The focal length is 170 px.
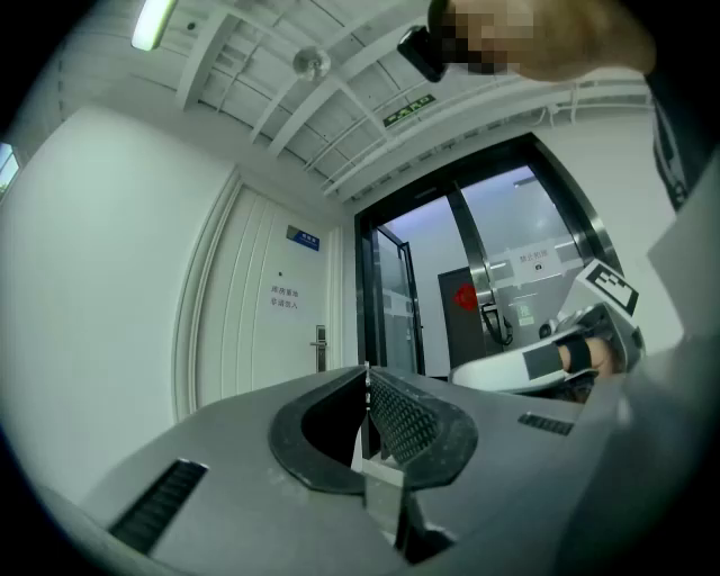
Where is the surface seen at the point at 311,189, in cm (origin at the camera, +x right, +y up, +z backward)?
(-45.7, 83.8, -134.4)

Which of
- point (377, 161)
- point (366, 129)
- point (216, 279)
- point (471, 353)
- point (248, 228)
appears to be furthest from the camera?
point (471, 353)

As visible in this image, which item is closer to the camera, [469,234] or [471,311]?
[469,234]

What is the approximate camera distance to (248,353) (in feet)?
2.46

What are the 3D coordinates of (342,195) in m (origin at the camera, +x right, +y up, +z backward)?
(-0.211, 0.923, -1.623)

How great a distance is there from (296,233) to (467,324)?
3490mm

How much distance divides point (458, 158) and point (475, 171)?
189mm

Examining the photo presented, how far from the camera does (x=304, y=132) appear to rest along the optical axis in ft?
3.48

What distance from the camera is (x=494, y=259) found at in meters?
1.02

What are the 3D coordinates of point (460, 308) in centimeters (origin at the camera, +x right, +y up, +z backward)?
(206.0, -51.2, -327.9)

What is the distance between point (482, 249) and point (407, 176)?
1.02 m

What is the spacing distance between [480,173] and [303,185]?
5.021 feet

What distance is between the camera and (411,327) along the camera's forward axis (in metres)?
1.84

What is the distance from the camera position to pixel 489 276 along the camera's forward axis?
0.95 meters

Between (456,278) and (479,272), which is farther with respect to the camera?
(456,278)

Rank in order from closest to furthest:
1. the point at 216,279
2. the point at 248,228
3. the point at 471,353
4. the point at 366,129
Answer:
the point at 216,279, the point at 248,228, the point at 366,129, the point at 471,353

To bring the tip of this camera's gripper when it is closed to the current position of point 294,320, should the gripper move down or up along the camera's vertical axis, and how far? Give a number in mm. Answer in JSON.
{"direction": "down", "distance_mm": 170}

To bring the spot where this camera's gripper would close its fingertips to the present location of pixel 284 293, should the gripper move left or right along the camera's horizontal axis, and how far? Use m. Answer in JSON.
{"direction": "left", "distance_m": 0.501}

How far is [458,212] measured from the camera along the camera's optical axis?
119.5 cm

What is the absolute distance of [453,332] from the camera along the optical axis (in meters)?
3.26

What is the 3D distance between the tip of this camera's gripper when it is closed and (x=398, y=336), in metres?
1.58

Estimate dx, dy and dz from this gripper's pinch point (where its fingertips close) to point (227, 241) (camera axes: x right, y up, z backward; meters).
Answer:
(-0.758, 0.294, -0.671)

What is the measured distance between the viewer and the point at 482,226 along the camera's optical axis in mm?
1110

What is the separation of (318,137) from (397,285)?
1598 millimetres

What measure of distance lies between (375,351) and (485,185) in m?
1.69

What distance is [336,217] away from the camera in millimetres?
1545

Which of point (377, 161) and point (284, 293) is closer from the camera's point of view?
point (284, 293)
